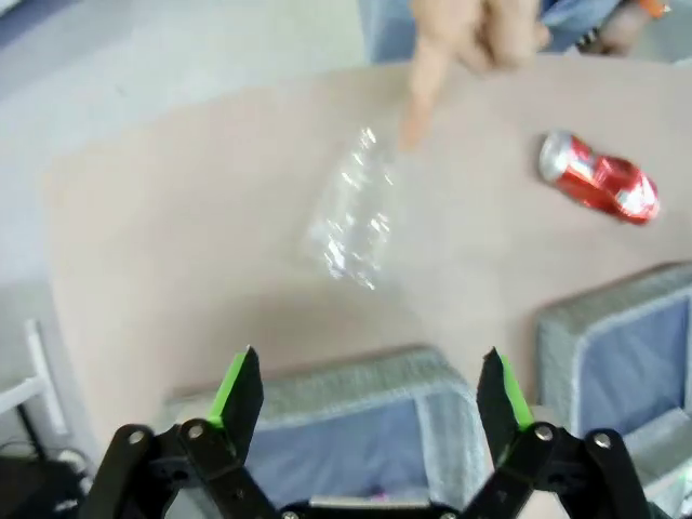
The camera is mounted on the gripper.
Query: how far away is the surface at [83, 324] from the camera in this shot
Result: 34.1 centimeters
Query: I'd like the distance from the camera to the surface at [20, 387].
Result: 100.5 centimeters
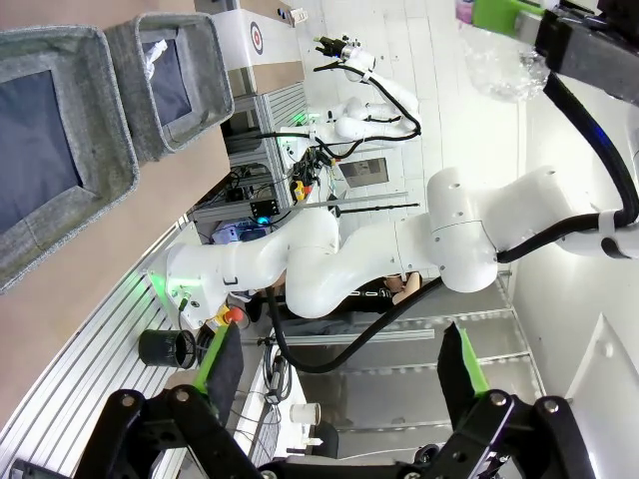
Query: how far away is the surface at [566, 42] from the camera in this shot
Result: 11.9 centimeters
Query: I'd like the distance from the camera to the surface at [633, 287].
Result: 152.5 centimeters
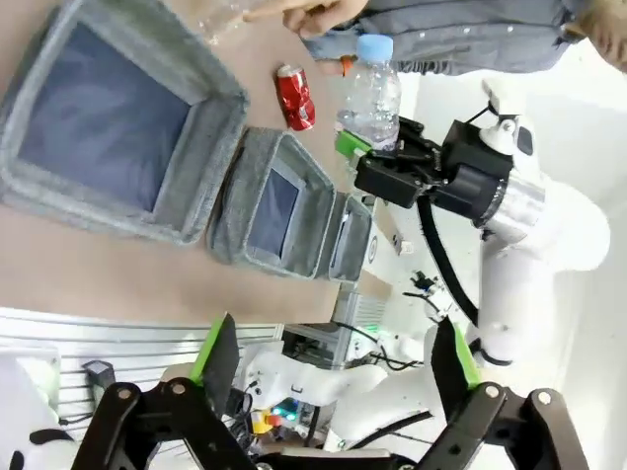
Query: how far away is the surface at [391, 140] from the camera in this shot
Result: 33.6 centimeters
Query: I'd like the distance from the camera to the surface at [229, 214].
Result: 54.2 centimeters
